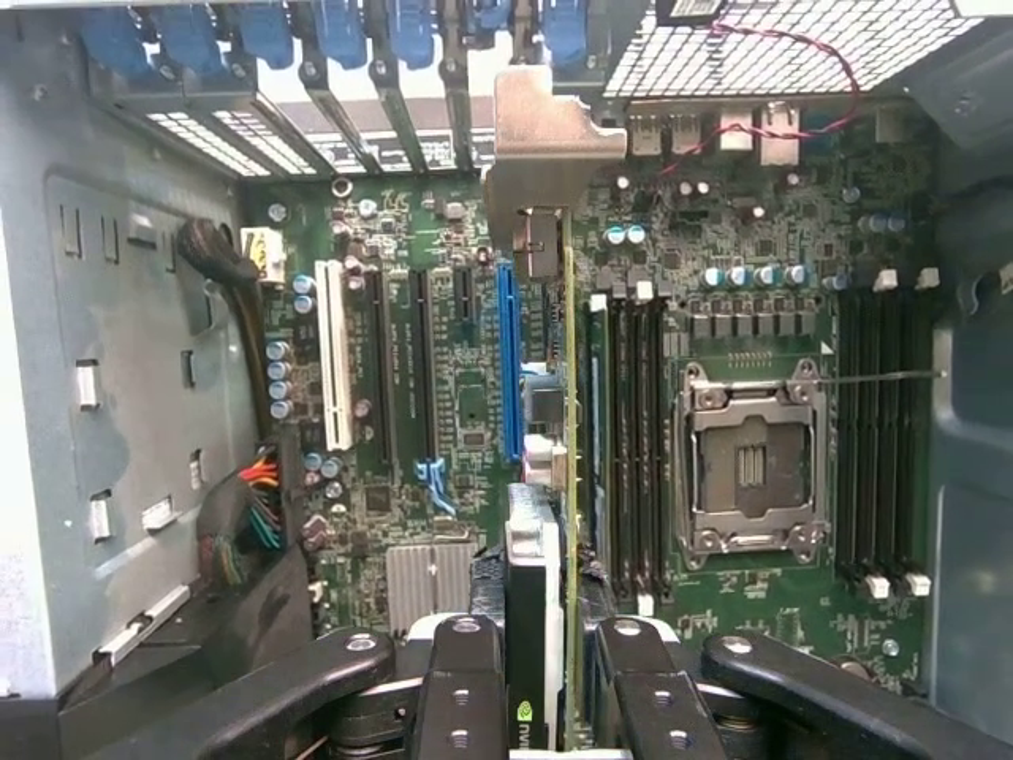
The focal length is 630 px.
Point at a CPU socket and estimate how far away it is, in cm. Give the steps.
Position in the image: (751, 439)
Endpoints: (748, 382), (752, 551)
Size in the image = sqrt((752 - 748)^2 + (551 - 382)^2) = 169 px
Actual size: about 8.4 cm
Depth = focal length * actual size / size in the image = 630 * 8.4 / 169 = 31.3 cm
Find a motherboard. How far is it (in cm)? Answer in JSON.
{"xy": [757, 300], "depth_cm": 29.7}
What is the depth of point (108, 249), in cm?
18.8
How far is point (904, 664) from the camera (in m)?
0.319
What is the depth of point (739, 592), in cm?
31.2
